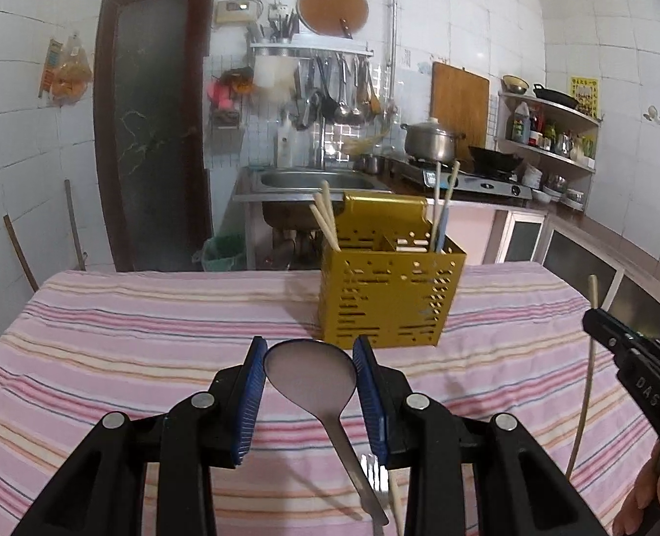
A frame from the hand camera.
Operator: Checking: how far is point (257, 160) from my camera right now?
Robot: About 1430 mm.
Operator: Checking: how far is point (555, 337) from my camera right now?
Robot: About 370 mm.
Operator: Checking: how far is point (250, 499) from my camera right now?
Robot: About 179 mm.
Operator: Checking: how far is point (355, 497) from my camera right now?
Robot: About 189 mm.
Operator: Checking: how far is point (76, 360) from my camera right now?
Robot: About 254 mm.
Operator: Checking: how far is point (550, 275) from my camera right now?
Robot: About 549 mm.
